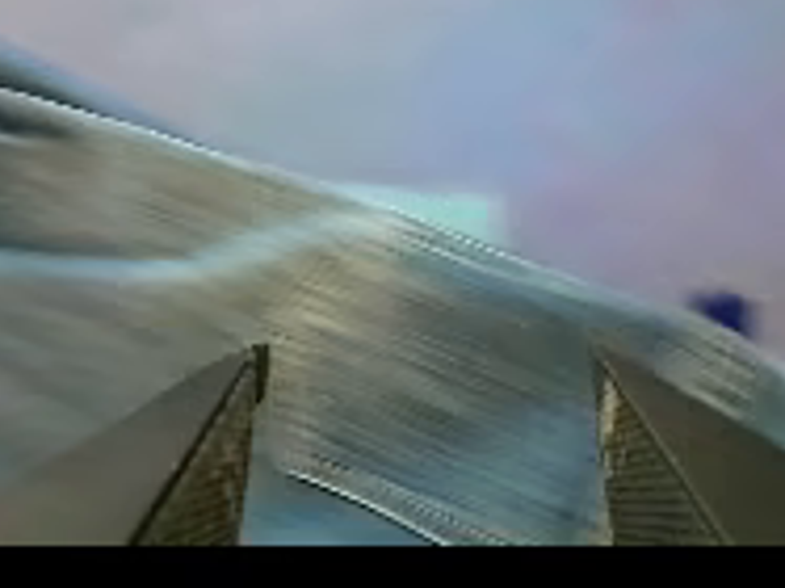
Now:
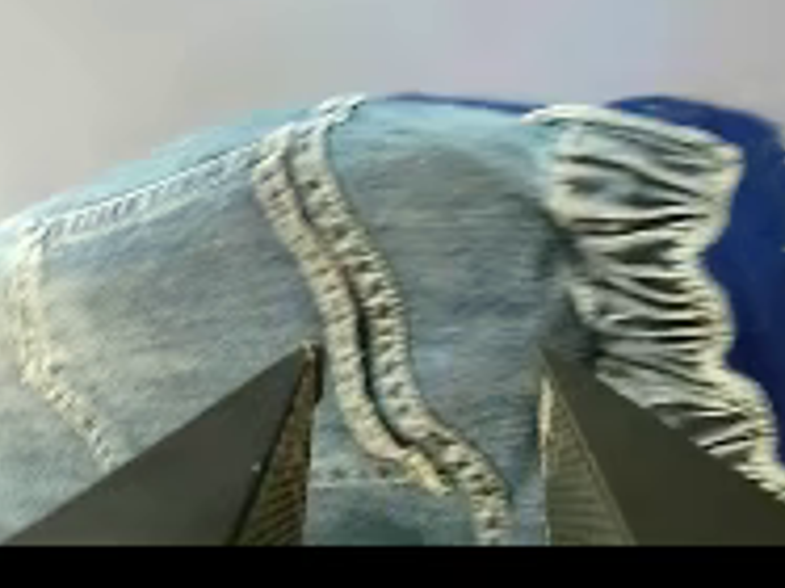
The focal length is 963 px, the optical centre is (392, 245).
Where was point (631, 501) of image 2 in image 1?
on the gripper
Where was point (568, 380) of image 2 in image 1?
on the gripper
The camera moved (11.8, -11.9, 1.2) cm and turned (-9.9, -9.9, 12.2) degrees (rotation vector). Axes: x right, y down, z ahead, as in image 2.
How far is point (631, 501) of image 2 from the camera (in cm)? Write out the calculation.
In image 1: it moves with the camera, so can't triangulate
Depth by eye ≈ 10.1 cm
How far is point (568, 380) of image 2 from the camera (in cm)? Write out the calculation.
In image 1: it moves with the camera, so can't triangulate
Depth by eye ≈ 14.0 cm
